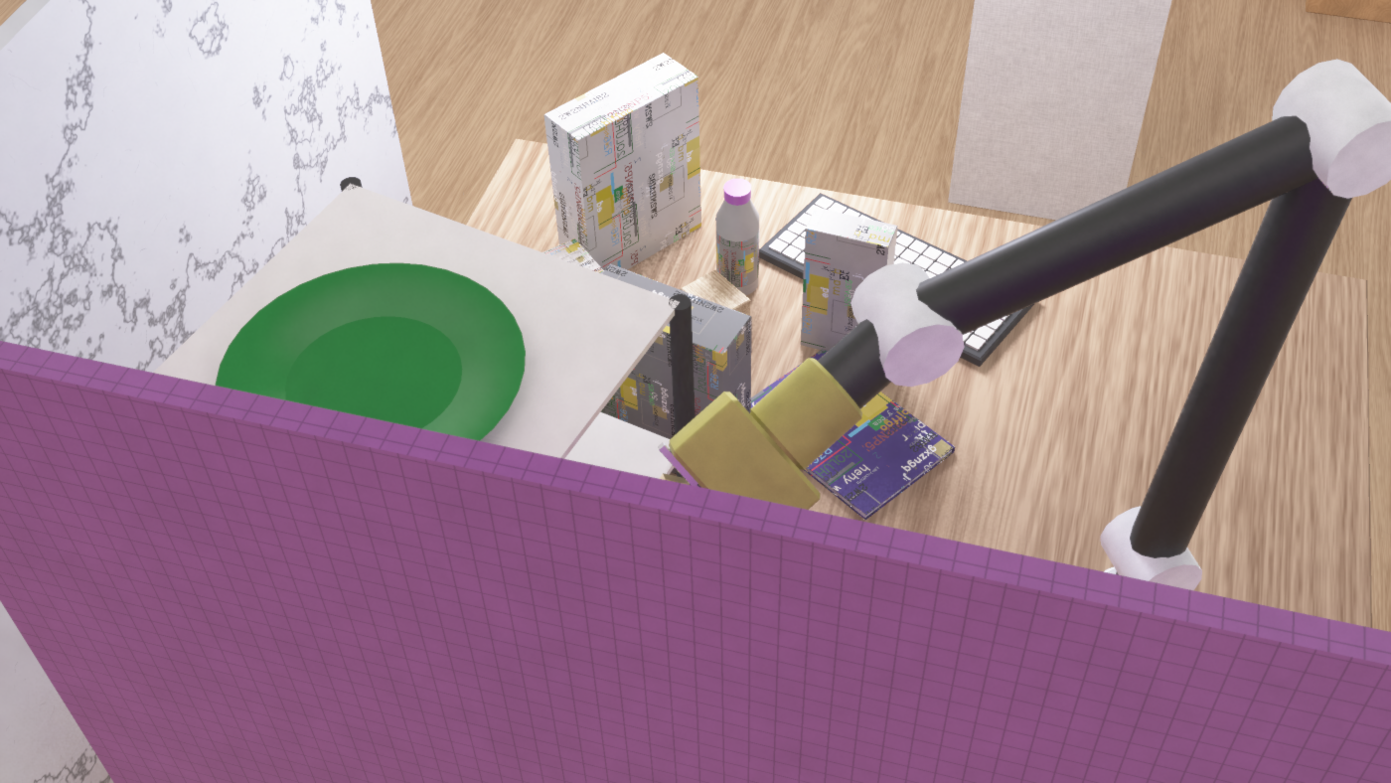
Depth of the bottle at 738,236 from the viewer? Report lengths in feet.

5.6 feet

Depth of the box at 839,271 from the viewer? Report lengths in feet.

5.3 feet

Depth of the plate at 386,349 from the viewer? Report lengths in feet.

3.9 feet

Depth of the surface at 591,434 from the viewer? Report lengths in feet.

4.5 feet

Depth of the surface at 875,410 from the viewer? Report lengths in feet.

5.3 feet

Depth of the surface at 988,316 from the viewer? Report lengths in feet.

3.7 feet

